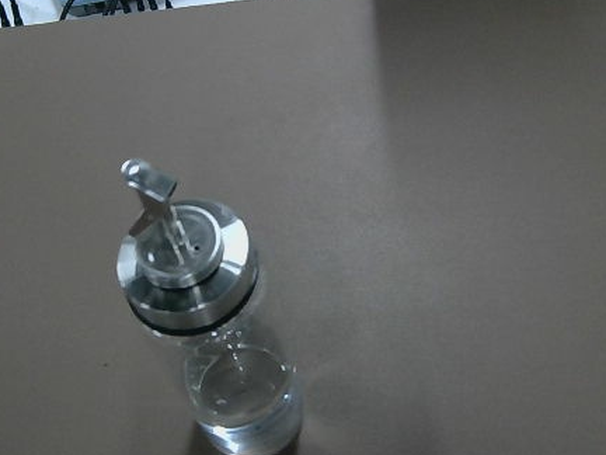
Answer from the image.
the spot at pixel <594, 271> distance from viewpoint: 40.6cm
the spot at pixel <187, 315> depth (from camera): 23.5cm
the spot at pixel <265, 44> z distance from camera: 54.6cm
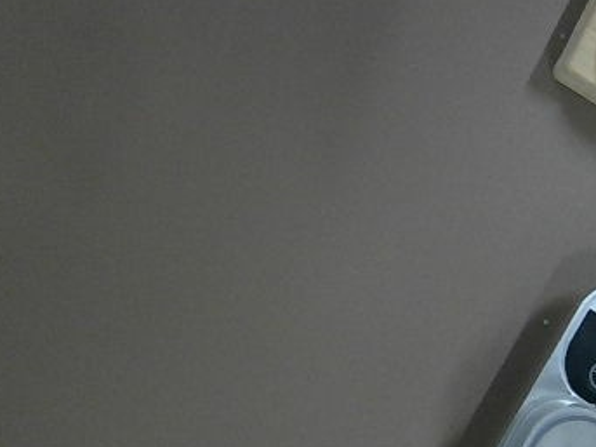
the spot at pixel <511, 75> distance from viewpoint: 34.4cm
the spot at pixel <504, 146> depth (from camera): 34.2cm
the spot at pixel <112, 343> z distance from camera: 32.7cm
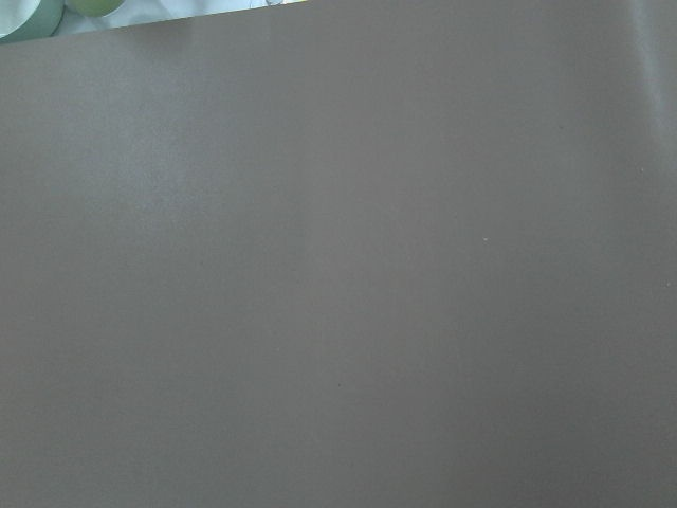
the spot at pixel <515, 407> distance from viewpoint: 32.8cm
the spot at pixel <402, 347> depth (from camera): 35.2cm
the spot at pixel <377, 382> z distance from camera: 35.0cm
